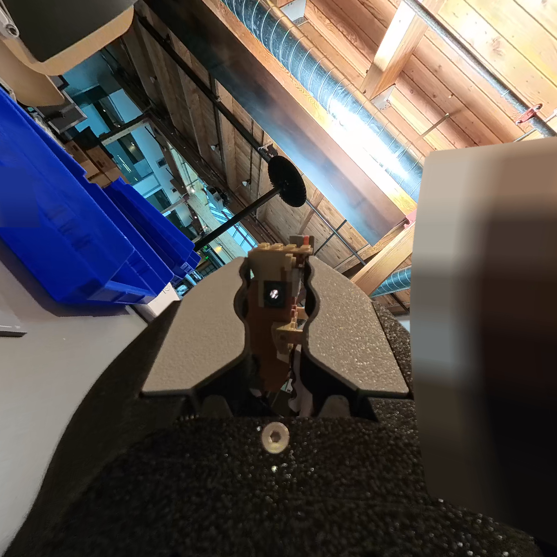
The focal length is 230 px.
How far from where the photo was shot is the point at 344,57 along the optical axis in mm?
2331

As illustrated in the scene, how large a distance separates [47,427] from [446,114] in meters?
2.92

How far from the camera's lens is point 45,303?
249 millimetres

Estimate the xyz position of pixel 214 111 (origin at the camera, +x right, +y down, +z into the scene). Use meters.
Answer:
(-1.244, -3.239, 4.525)

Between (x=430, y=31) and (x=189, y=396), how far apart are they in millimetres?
2860

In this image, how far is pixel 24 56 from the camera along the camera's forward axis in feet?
1.18

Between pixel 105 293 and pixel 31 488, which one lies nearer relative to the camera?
pixel 31 488

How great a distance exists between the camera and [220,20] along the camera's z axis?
2522mm

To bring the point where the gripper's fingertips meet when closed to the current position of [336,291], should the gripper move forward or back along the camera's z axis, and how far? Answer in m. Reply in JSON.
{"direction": "back", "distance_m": 0.044}

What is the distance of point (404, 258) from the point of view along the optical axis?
1968mm

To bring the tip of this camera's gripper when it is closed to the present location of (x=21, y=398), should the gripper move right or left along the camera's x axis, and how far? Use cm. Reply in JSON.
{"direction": "left", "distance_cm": 17.2}

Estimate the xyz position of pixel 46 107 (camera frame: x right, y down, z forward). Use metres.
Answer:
(-2.035, -1.496, 2.048)

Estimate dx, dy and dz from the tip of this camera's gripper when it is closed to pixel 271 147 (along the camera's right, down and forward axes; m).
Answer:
(-0.125, -2.216, 3.838)

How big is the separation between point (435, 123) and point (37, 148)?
2689mm

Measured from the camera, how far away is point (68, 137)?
7.524 feet

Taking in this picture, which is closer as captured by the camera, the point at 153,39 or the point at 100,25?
the point at 100,25

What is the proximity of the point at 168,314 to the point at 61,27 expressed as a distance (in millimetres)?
589

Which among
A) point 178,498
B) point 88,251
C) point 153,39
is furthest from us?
point 153,39

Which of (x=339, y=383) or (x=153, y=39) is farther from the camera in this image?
(x=153, y=39)

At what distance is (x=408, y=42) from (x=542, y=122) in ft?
3.65

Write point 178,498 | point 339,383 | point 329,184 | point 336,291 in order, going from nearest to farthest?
point 178,498 → point 339,383 → point 336,291 → point 329,184

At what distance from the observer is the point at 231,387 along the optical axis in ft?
0.23

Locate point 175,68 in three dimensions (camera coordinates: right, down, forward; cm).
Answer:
(-195.8, -399.1, 444.9)

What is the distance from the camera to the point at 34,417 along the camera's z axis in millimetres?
155

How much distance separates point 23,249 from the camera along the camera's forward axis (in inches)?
10.45

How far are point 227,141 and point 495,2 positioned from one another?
14.160ft

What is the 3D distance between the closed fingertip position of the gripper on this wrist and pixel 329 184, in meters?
2.46
